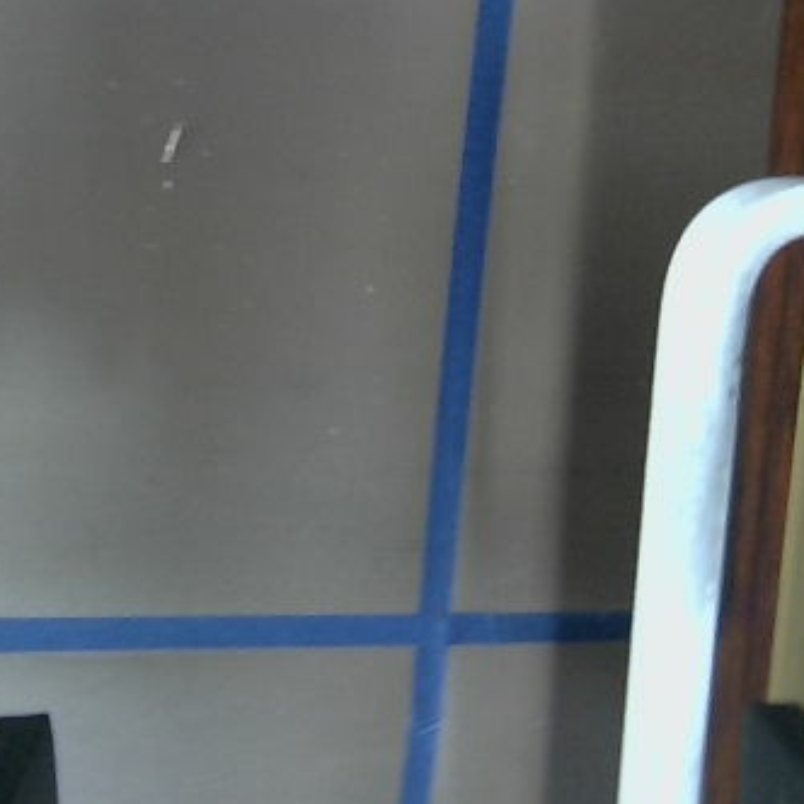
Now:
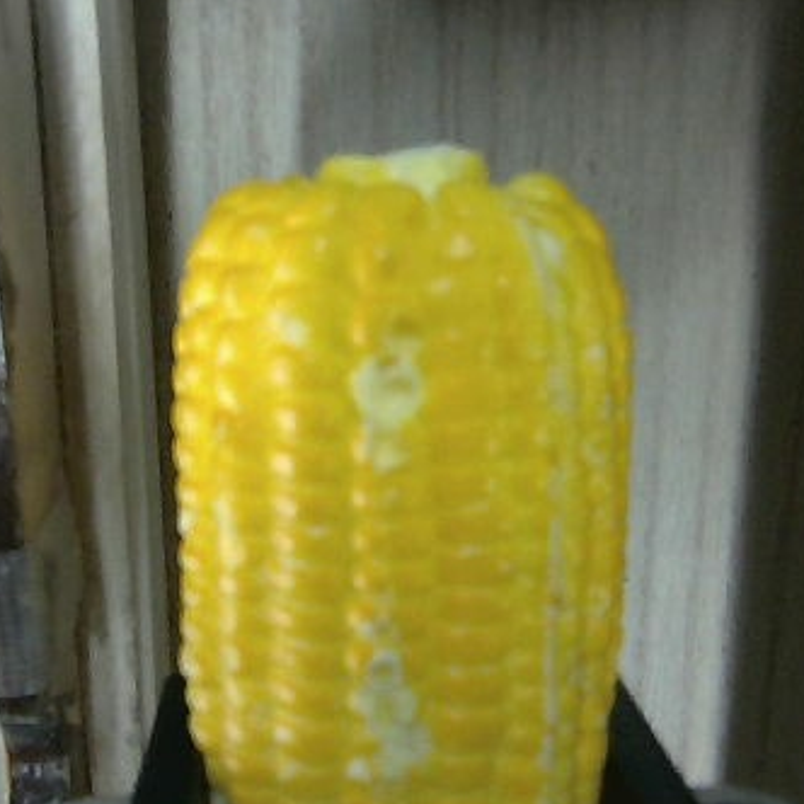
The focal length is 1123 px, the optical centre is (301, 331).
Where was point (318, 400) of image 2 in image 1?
out of view
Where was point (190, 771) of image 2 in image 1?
on the gripper
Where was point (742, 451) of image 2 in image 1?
out of view
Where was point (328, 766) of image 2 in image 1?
out of view
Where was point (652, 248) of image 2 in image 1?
out of view
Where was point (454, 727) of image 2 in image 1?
out of view
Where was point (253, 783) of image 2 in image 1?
out of view
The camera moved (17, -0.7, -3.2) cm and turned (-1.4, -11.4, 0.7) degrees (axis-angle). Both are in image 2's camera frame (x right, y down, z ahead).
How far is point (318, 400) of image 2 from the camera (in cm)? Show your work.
Match in image 1: out of view, so can't triangulate
Estimated depth ~ 11.0 cm
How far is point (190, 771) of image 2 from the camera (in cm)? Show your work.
Match in image 1: it moves with the camera, so can't triangulate
Estimated depth ~ 12.9 cm
